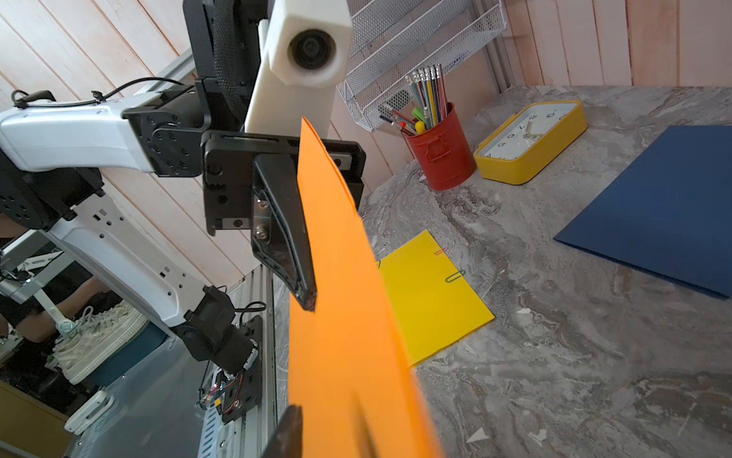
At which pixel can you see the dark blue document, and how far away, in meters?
(695, 205), 0.343 meters

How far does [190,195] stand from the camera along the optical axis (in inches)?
28.65

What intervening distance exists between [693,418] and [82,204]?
60.5 centimetres

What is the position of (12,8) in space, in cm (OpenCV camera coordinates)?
(-62.3, -36.2, 52.7)

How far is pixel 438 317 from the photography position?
0.408m

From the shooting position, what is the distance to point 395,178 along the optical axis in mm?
758

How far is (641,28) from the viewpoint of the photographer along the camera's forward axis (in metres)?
0.504

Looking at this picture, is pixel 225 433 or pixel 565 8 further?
pixel 565 8

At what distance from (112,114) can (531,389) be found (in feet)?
1.426

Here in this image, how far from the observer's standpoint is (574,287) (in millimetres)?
346

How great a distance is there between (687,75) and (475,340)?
18.52 inches

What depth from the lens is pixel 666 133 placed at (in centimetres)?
43.1

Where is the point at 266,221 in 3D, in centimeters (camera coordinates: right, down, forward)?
(-5.4, -0.4, 16.6)

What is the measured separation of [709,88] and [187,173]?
63.5cm

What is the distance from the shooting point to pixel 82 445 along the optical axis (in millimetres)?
654

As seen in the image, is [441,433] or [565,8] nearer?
[441,433]

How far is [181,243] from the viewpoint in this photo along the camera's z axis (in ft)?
2.500

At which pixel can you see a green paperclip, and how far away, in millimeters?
(453, 276), 443 millimeters

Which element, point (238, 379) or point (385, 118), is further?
point (385, 118)

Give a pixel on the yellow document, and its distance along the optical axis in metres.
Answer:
(430,299), 0.436 metres
